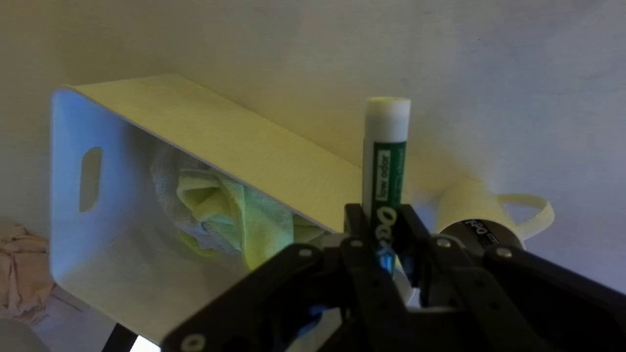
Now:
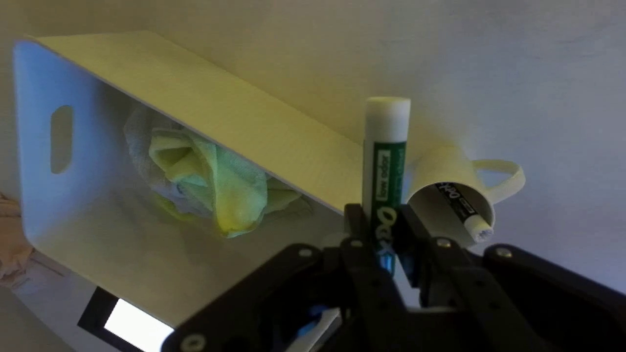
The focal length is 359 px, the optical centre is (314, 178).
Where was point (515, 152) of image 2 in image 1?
[541, 186]
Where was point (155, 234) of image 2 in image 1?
[177, 271]
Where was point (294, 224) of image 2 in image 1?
hidden
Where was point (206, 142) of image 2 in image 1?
[233, 182]
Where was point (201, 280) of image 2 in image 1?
hidden
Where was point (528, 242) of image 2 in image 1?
hidden
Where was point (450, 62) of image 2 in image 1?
[471, 98]
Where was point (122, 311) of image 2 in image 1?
[140, 348]
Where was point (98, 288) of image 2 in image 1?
[117, 325]
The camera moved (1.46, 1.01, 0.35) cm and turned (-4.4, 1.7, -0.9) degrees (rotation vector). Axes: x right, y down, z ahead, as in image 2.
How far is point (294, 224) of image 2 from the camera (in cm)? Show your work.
In image 1: hidden, so can't triangulate
Estimated depth ≈ 53.0 cm
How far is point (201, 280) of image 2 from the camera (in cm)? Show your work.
In image 1: hidden, so can't triangulate
Estimated depth ≈ 53.2 cm
